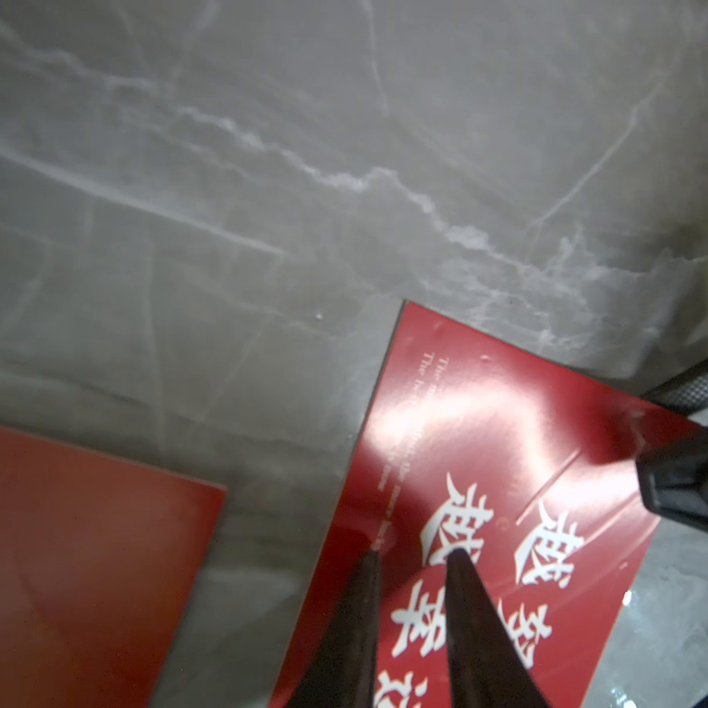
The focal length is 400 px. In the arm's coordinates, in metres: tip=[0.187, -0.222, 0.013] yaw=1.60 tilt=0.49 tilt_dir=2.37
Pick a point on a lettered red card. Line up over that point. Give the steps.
Lettered red card: at (491, 442)
Spot straight below the gripper: (404, 561)
Error right in the picture: about 0.024 m
Error up in the picture: about 0.026 m
Picture right, in the arm's axes = (cos(yaw), sin(yaw)) = (cos(1.60), sin(1.60)) = (-0.029, 1.000)
Picture up, in the arm's axes = (-sin(yaw), cos(yaw)) = (-1.000, -0.029)
Move = error right * picture right + error up * picture up = 0.024 * (-0.029, 1.000) + 0.026 * (-1.000, -0.029) = (-0.027, 0.023) m
New position = tip + move = (0.187, -0.222) + (-0.027, 0.023) = (0.160, -0.199) m
Length of the move = sqrt((-0.027)^2 + 0.023^2) = 0.035 m
Lined up to begin with (within 0.02 m)? 0.035 >= 0.02, so no
